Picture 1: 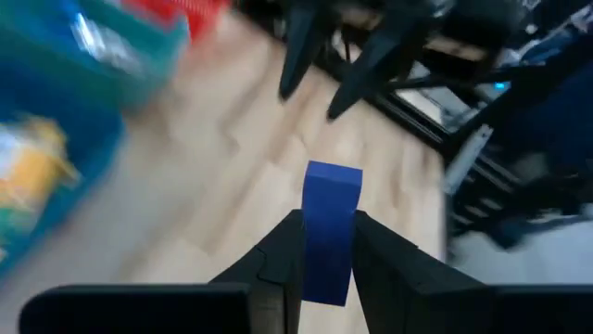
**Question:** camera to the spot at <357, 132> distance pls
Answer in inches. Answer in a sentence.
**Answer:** The range from the camera to the spot at <357, 132> is 22 inches.

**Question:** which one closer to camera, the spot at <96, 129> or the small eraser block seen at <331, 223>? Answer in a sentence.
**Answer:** Between the spot at <96, 129> and the small eraser block seen at <331, 223>, the one more in the foreground is the small eraser block seen at <331, 223>.

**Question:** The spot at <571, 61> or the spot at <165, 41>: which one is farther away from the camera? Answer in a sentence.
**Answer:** Comparing the spot at <571, 61> with the spot at <165, 41>, the object at greater depth is the spot at <571, 61>.

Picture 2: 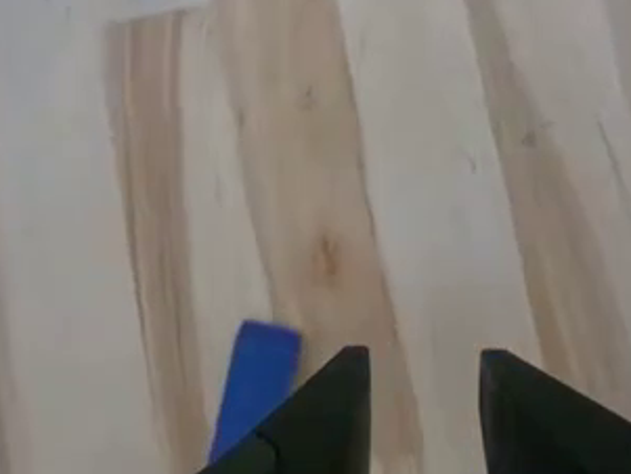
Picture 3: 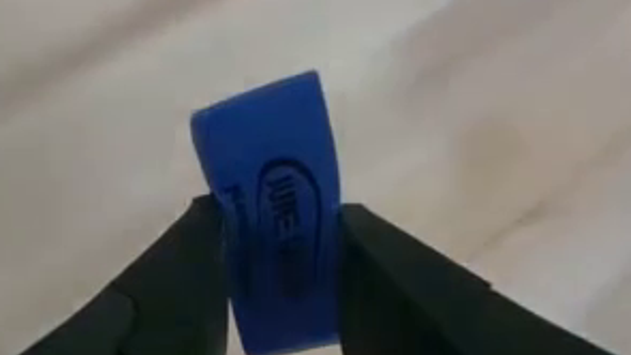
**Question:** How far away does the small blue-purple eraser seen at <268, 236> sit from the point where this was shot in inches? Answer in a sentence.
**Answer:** The small blue-purple eraser seen at <268, 236> has a depth from the camera of 4 inches.

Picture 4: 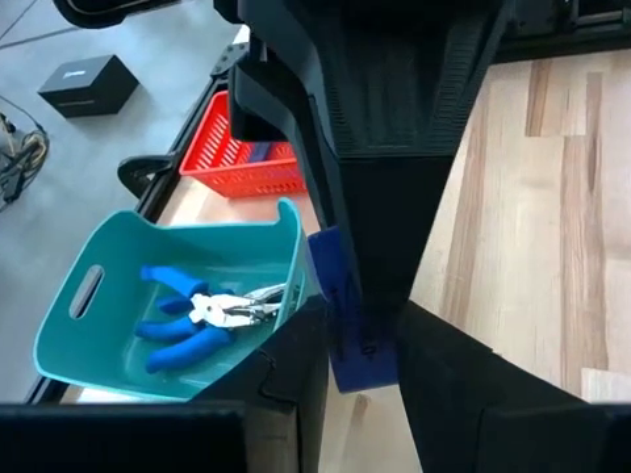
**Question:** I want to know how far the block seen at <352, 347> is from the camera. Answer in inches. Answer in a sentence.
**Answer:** From the viewpoint of this photo, the block seen at <352, 347> is 4 inches away.

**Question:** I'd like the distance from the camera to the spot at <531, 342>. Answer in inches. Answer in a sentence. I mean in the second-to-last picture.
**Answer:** The distance from the camera to the spot at <531, 342> comes out to 3 inches.

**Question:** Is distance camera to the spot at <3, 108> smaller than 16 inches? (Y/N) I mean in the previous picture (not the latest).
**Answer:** Y

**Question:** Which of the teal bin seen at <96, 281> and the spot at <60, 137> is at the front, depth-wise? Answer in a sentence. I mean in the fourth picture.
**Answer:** Weighing the teal bin seen at <96, 281> against the spot at <60, 137> for camera distance, the nearer is the teal bin seen at <96, 281>.

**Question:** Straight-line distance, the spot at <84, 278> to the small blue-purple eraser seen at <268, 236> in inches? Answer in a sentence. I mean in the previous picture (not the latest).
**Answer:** From the spot at <84, 278> to the small blue-purple eraser seen at <268, 236> it is 5 inches.

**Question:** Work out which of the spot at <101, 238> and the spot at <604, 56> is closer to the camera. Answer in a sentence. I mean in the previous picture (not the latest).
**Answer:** The spot at <101, 238> and the spot at <604, 56> differ in depth, and the closer of them is the spot at <101, 238>.

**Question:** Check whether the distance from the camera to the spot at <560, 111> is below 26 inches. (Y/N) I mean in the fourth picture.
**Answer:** Y

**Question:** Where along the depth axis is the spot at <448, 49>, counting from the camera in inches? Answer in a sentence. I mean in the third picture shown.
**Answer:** The distance between the lens and the spot at <448, 49> is 10 inches.

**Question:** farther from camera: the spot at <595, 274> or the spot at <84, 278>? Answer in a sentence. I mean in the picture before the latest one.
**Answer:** Of the spot at <595, 274> and the spot at <84, 278>, the one with the larger depth is the spot at <595, 274>.

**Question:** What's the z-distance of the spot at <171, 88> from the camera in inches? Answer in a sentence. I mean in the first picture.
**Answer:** By my estimate, the spot at <171, 88> is 16 inches from the camera.

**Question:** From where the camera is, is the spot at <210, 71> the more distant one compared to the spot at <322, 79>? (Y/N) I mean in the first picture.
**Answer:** N

